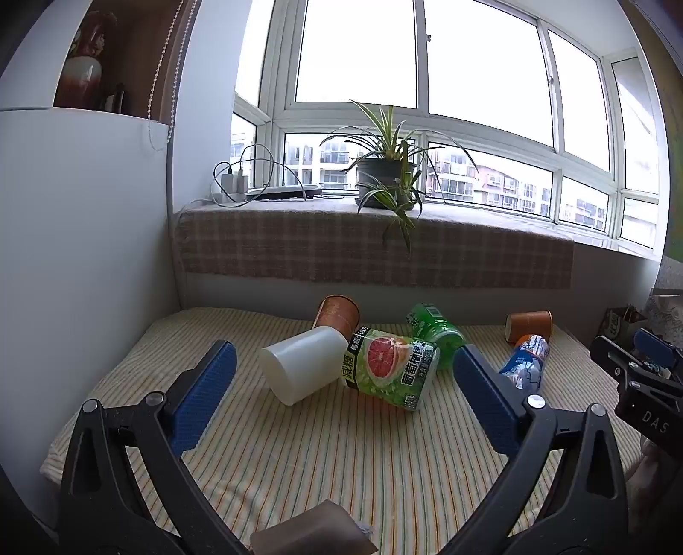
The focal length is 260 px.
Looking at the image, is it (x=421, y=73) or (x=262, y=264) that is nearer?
(x=262, y=264)

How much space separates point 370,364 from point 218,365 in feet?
0.659

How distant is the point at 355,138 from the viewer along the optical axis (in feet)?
1.926

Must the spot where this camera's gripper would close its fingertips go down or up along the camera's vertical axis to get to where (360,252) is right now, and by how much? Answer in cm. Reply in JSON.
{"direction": "up", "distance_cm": 6.8}

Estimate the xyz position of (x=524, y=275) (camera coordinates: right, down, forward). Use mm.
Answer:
(397, 10, 474)

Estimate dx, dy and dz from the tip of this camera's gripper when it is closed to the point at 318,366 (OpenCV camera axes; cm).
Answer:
(-2.6, 6.9, 14.1)

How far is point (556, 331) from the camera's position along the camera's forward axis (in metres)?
0.419

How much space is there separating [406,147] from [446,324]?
32.5 centimetres

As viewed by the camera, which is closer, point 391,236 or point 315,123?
point 391,236

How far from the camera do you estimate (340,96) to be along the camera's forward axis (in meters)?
1.030

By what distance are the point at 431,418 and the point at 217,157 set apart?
0.755m

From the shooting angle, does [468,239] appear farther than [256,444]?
Yes

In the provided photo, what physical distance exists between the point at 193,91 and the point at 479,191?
127.7cm

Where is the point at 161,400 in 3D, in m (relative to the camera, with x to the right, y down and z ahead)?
(-0.056, 0.040, 0.060)

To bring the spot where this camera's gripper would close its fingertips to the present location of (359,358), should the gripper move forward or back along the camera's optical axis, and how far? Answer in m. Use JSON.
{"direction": "forward", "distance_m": 0.141}

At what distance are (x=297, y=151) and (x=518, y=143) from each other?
1145mm

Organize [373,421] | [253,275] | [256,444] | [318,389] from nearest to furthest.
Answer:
[256,444]
[373,421]
[318,389]
[253,275]

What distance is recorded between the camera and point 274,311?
0.514 meters

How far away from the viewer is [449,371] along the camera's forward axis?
33.9cm

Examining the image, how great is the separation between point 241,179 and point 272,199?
0.340 ft

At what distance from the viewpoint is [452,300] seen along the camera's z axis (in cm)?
49.4

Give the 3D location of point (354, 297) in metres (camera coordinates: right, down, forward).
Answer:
(0.023, 0.050, 0.501)

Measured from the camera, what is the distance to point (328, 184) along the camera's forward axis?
119.8 cm

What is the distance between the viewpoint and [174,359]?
310 mm

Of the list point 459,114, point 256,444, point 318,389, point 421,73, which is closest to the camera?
point 256,444

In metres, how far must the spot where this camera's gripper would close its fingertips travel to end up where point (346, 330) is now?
0.231

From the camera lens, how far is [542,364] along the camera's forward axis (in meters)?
0.255
